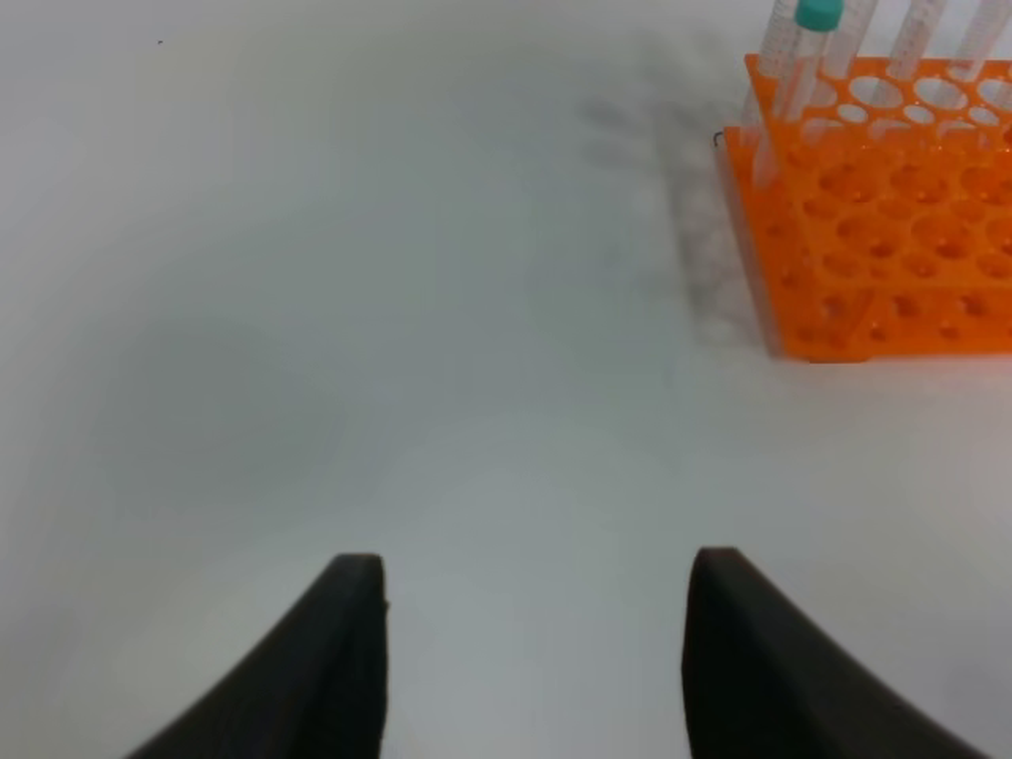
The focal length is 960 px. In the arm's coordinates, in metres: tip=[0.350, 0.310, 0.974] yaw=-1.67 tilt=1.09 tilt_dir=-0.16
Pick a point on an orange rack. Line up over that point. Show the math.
Orange rack: at (886, 237)
Going straight down, the gripper lands: below the picture
Offset right in the picture ≈ 0.165 m
Offset up in the picture ≈ 0.240 m
Picture right, in the arm's axes = (cos(yaw), sin(yaw)) = (cos(-1.67), sin(-1.67)) = (-0.099, -0.995)
Picture up, in the arm's axes = (-sin(yaw), cos(yaw)) = (0.995, -0.099)
Move = offset right × picture right + offset up × picture up = 0.165 × (-0.099, -0.995) + 0.240 × (0.995, -0.099) = (0.222, -0.188) m
New position = tip + move = (0.350, 0.310) + (0.222, -0.188) = (0.572, 0.122) m
Distance to move = √(0.222² + (-0.188)²) = 0.291 m
Lined up before moving (within 0.02 m)? 0.291 ≥ 0.02, so no
